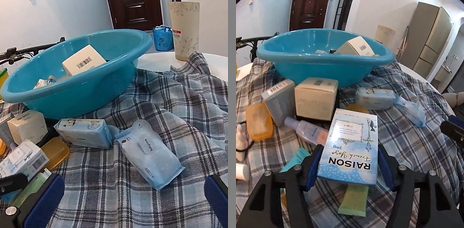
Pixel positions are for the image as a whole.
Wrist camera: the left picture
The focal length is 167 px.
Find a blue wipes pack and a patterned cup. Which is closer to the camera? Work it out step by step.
Blue wipes pack: pixel (150, 155), depth: about 17.9 cm
Patterned cup: pixel (184, 30), depth: about 35.4 cm
Comparison: 17.9 < 35.4
Closer: blue wipes pack
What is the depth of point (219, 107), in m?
0.25
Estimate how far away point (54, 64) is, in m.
0.42
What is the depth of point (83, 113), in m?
0.29
